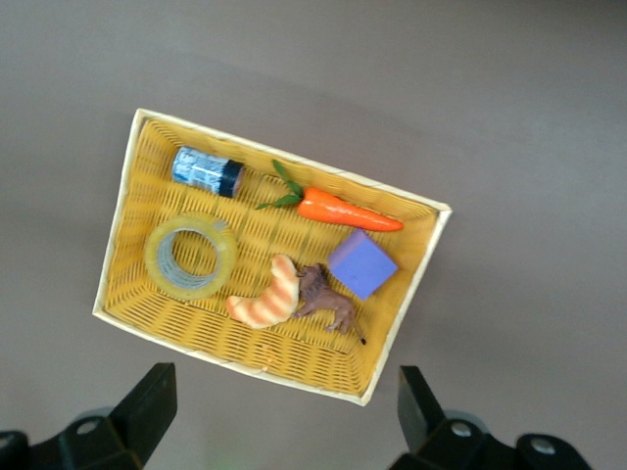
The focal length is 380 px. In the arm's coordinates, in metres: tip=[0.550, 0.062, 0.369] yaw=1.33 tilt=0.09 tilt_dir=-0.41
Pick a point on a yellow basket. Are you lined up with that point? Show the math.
Yellow basket: at (297, 354)
Where the gripper would land: (309, 224)
Offset right in the image ≈ -0.020 m
Offset up in the image ≈ -0.186 m
Image right, in the arm's axes = (cos(yaw), sin(yaw)) = (cos(1.33), sin(1.33)) = (0.238, 0.971)
Image up, in the arm's axes = (-sin(yaw), cos(yaw)) = (-0.971, 0.238)
Move = offset right · image right + offset up · image up = -0.020 · (0.238, 0.971) + (-0.186) · (-0.971, 0.238) = (0.176, -0.064) m
New position = tip + move = (0.550, 0.062) + (0.176, -0.064) = (0.726, -0.002) m
Length of the move = √(0.176² + (-0.064)²) = 0.187 m
Lined up (within 0.02 m)? 0.187 ≥ 0.02, so no
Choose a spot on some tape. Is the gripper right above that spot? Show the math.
Tape: at (181, 284)
Where the gripper would land: (309, 224)
Offset right in the image ≈ -0.171 m
Offset up in the image ≈ -0.072 m
Image right, in the arm's axes = (cos(yaw), sin(yaw)) = (cos(1.33), sin(1.33)) = (0.238, 0.971)
Image up, in the arm's axes = (-sin(yaw), cos(yaw)) = (-0.971, 0.238)
Move = offset right · image right + offset up · image up = -0.171 · (0.238, 0.971) + (-0.072) · (-0.971, 0.238) = (0.029, -0.183) m
New position = tip + move = (0.550, 0.062) + (0.029, -0.183) = (0.579, -0.121) m
Length of the move = √(0.029² + (-0.183)²) = 0.185 m
Lined up (within 0.02 m)? 0.185 ≥ 0.02, so no
